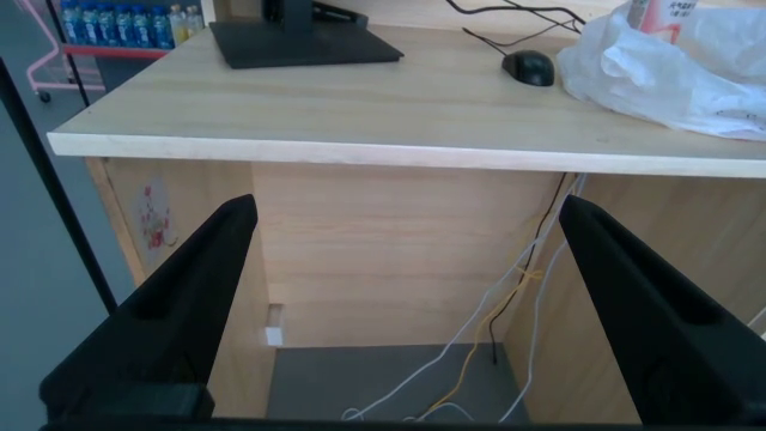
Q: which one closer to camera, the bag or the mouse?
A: Closer: the bag
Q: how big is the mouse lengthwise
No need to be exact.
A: 66 mm.
